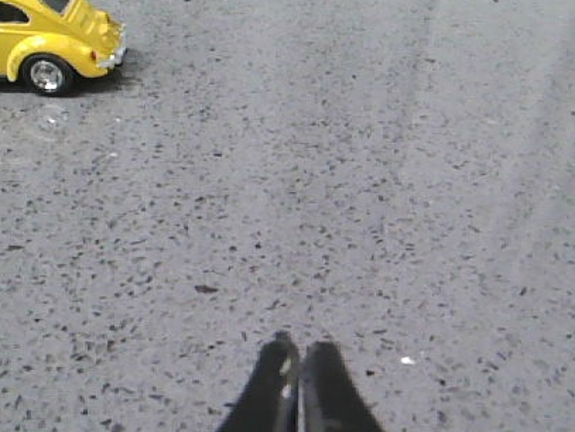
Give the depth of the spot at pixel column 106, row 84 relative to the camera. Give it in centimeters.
27.5 centimeters
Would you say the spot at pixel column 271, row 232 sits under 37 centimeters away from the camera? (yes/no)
yes
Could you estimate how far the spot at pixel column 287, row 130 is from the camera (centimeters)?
25.8 centimeters
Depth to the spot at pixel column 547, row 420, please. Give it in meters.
0.164 meters
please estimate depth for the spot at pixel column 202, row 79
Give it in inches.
11.2 inches
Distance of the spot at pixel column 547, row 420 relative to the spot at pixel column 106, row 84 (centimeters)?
20.0 centimeters
